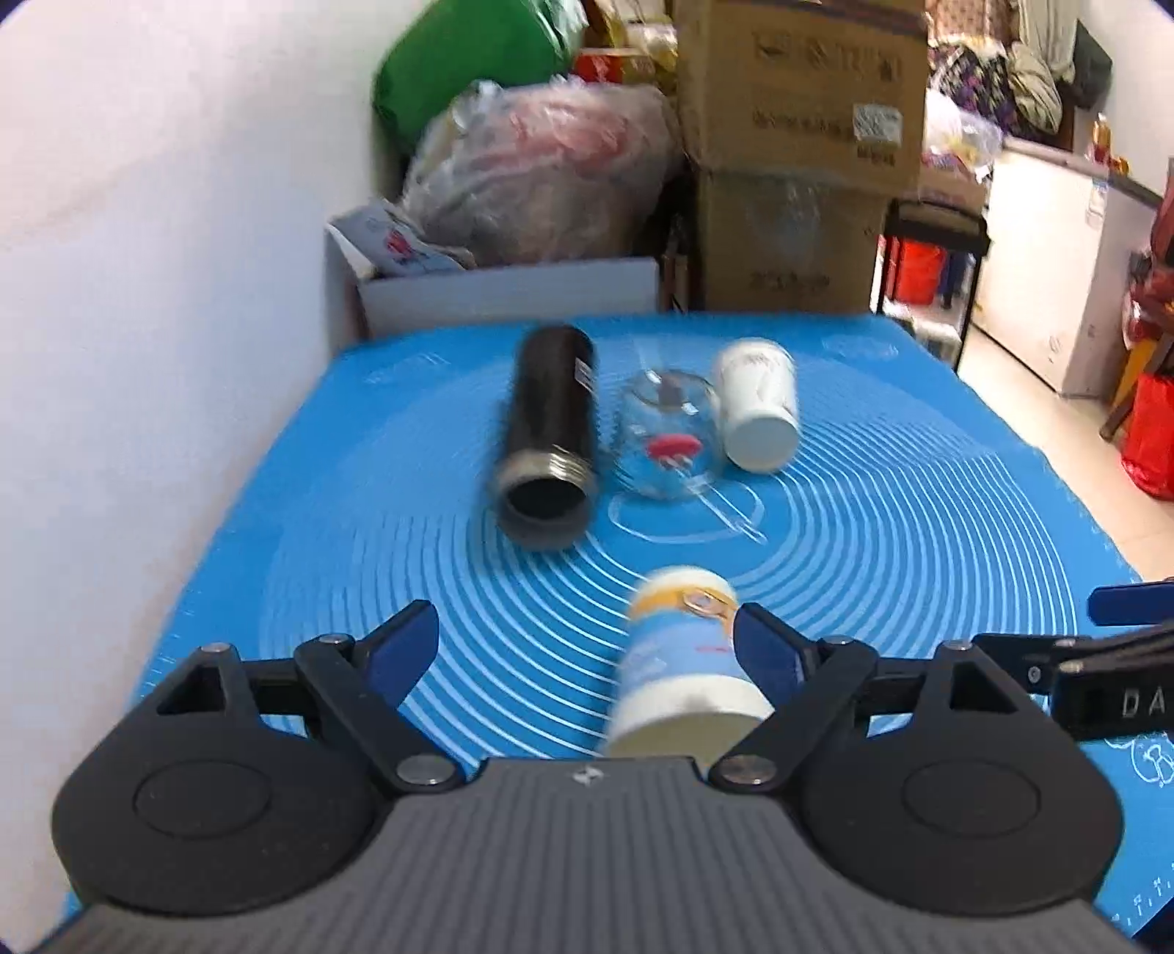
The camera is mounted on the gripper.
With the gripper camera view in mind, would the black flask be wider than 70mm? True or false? False
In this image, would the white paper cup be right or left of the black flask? Right
